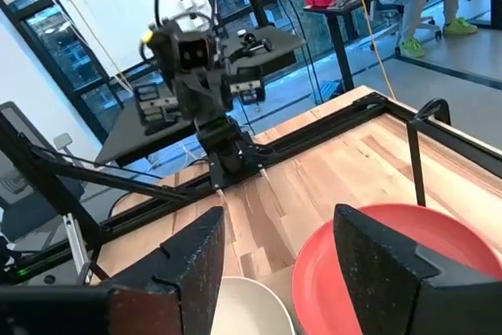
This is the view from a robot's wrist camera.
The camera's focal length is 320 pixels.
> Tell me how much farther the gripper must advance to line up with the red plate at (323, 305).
16.9 centimeters
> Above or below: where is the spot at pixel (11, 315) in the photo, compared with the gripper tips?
below
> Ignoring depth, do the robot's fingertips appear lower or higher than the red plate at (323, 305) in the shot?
higher
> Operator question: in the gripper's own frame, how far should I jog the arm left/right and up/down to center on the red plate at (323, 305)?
6.7 centimeters right / 20.4 centimeters down
